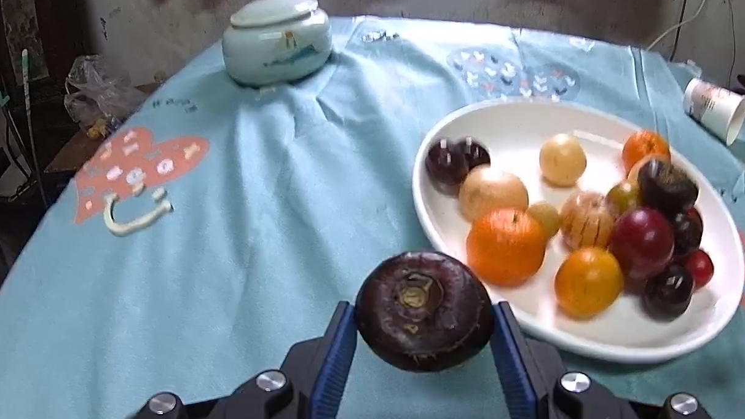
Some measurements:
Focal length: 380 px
1. The dark purple fruit at column 423, row 310 stays put while the paper cup is moved to it. Is that move closer to the camera or farther from the camera?
closer
2. To get to the paper cup, must the dark purple fruit at column 423, row 310 move right or left in the picture?
right
3. The dark purple fruit at column 423, row 310 doesn't move, so does the yellow fruit at column 560, row 157 have to travel farther from the camera or closer to the camera to get to it?
closer
4. Direction check: does moving the large white plate at column 512, row 129 to the paper cup mean going left or right in the image?
right
5. Left or right: which way does the paper cup travel to reach the yellow fruit at column 560, row 157 in this shot?
left
6. Is the width of the dark purple fruit at column 423, row 310 under 2 cm?
no
7. How does the dark purple fruit at column 423, row 310 compare with the large white plate at column 512, row 129 in distance from the camera? Answer closer or farther.
closer
8. Which vertical direction in the frame gets the dark purple fruit at column 423, row 310 over to the paper cup?
up
